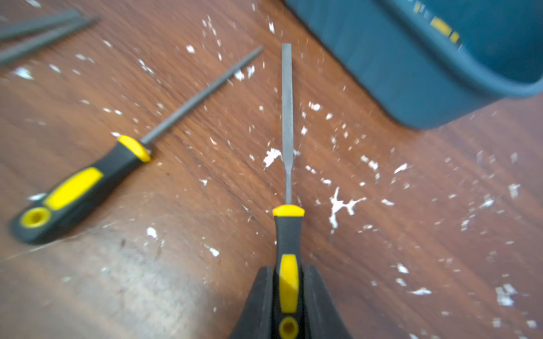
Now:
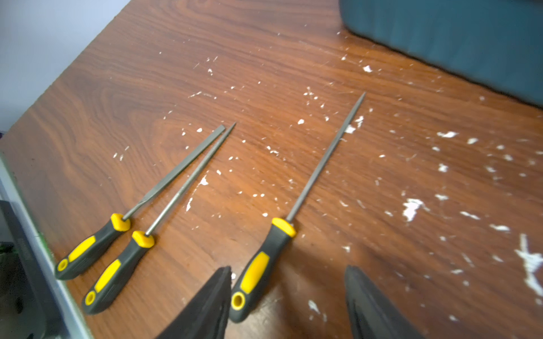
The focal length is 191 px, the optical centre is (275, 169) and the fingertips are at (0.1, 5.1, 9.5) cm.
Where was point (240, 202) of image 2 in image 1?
[83, 113]
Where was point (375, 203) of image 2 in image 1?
[243, 146]
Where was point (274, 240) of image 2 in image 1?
[116, 158]
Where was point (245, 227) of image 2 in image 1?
[82, 143]
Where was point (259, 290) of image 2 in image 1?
[78, 210]
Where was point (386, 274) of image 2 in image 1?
[234, 207]
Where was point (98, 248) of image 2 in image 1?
out of view
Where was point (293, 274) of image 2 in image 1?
[137, 201]
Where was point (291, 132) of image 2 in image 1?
[175, 56]
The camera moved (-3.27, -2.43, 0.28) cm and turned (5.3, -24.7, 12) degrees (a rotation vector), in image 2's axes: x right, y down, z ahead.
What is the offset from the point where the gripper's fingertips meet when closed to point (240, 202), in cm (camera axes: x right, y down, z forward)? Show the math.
Match in image 1: (83, 113)
Lens distortion: small
Corrected for the turn = (83, 113) rotated by (-5.3, 24.7, -12) degrees = (201, 166)
Disparity in x = 201 - 240 = -39 px
Pixels from centre = 201 - 275 = -74 px
Depth = (focal length · move right - pixels from centre · move ahead) / disparity = (191 · (-3.27) - (-74) · 0.28) / (-39) = (-624.57 - (-20.72)) / (-39) = -603.85 / (-39) = 15.5 cm
Right of the camera ≈ -2.8 cm
Down from the camera ≈ 2.5 cm
From the fingertips = (right, down, depth) - fingertips = (-2.8, 2.5, 15.5) - (0.1, 5.1, 9.5) = (-2.9, -2.6, 6.0) cm
Between the fingers? no
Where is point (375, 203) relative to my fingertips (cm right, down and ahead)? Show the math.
Match in image 1: (243, 146)
Lens distortion: small
Corrected for the turn = (243, 146) rotated by (-5.3, 24.7, -12) degrees = (324, 162)
Disparity in x = 324 - 375 = -51 px
Pixels from centre = 324 - 275 = 49 px
Depth = (focal length · move right - pixels from centre · move ahead) / disparity = (191 · (-3.27) - 49 · 0.28) / (-51) = (-624.57 - 13.72) / (-51) = -638.29 / (-51) = 12.5 cm
Right of the camera = (x - centre x) · depth / focal length = (375 - 275) · 12.5 / 191 = 6.5 cm
Down from the camera = (y - centre y) · depth / focal length = (203 - 169) · 12.5 / 191 = 2.2 cm
From the fingertips = (right, down, depth) - fingertips = (6.5, 2.2, 12.5) - (0.1, 5.1, 9.5) = (6.4, -2.9, 3.0) cm
Between the fingers? no
